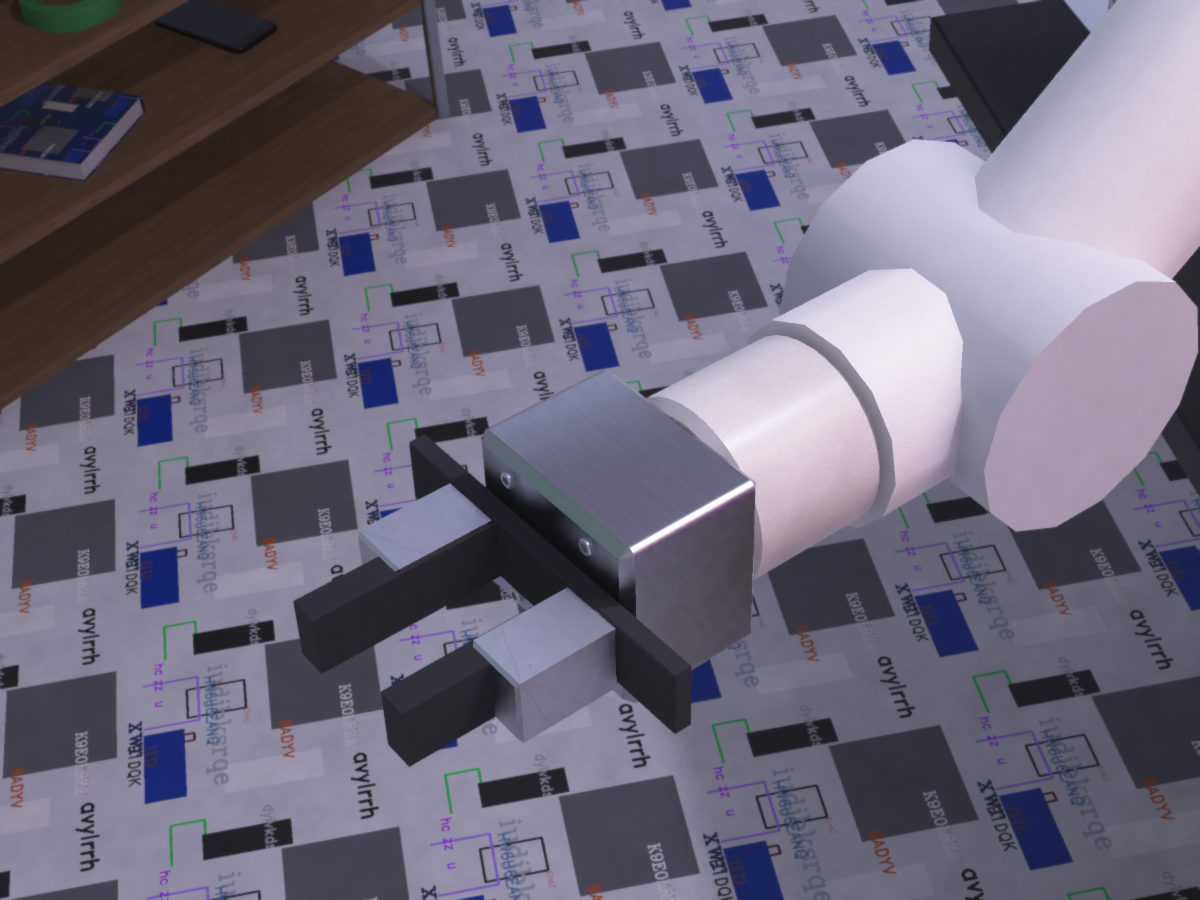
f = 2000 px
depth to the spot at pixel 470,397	2.1 metres
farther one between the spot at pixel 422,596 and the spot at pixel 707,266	The spot at pixel 707,266
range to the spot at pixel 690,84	2.5 metres
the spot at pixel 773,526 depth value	0.5 metres
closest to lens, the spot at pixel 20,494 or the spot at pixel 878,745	The spot at pixel 878,745
